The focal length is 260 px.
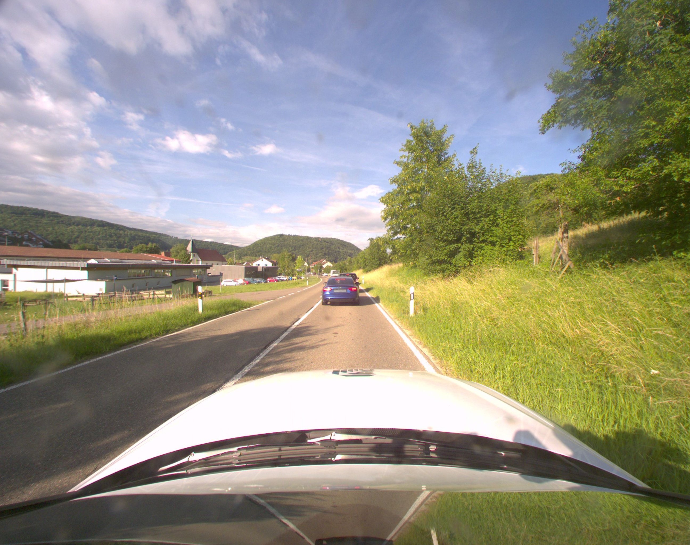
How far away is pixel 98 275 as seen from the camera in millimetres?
42898

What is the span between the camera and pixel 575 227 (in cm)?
1507

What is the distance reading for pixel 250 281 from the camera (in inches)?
2499

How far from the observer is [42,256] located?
49.3 metres

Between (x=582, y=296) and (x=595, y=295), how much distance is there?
1.57ft

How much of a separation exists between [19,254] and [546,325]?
76.9 metres

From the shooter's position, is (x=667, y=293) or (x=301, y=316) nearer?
(x=667, y=293)

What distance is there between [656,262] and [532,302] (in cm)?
231

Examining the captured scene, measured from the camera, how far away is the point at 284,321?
8.29 meters

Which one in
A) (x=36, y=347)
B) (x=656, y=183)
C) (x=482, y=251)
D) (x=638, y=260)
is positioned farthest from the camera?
(x=482, y=251)

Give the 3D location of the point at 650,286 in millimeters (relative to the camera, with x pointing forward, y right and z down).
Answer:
(5084, 5914, 307)

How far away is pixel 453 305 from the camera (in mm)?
8737

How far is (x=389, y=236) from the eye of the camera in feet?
86.0

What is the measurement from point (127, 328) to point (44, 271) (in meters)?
56.3

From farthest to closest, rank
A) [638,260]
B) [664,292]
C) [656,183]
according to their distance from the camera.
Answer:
[638,260]
[656,183]
[664,292]

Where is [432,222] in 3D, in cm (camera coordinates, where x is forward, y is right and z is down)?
(1641, 526, -307)

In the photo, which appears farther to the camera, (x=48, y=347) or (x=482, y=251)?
(x=482, y=251)

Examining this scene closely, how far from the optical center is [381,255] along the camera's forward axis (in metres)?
56.3

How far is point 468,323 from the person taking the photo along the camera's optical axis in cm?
636

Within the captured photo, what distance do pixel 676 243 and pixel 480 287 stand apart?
4.30m

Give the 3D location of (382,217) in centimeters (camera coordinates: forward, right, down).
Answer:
(2514, 316, -516)

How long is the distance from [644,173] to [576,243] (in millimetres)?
10148
